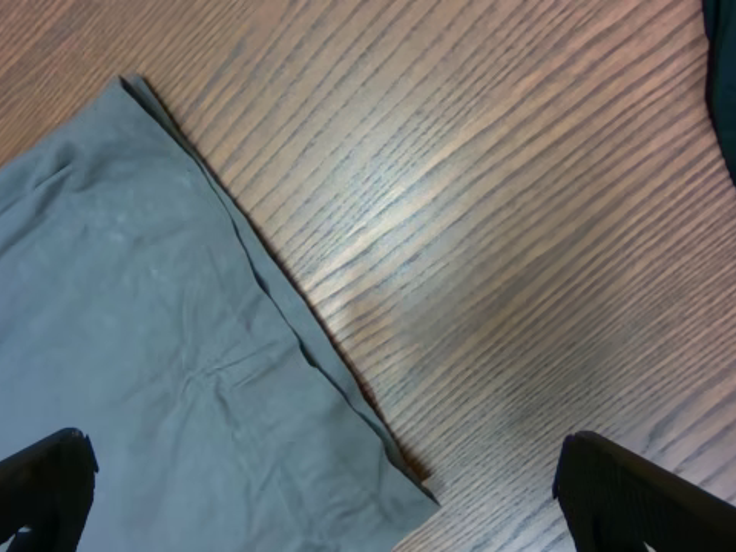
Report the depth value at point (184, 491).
roughly 282 millimeters
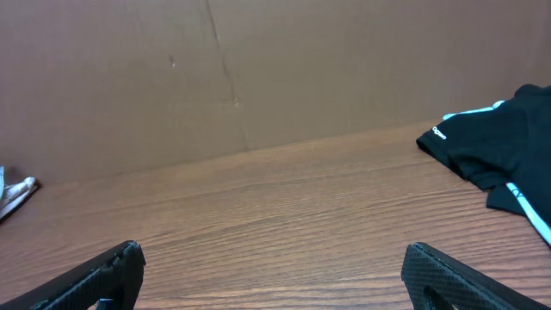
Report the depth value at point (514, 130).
roughly 399 millimeters
